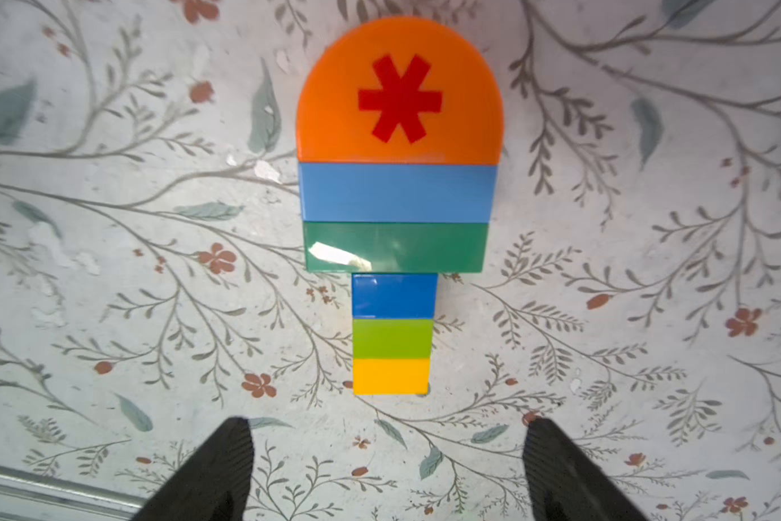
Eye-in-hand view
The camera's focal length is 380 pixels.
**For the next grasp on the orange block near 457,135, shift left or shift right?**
Right

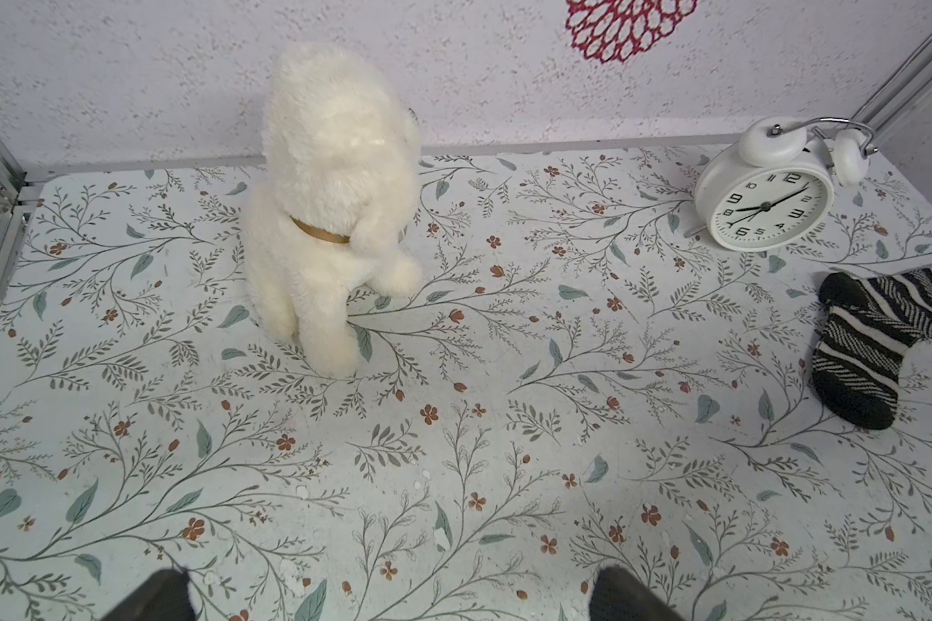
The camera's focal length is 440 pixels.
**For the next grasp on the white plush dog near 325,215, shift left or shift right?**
Left

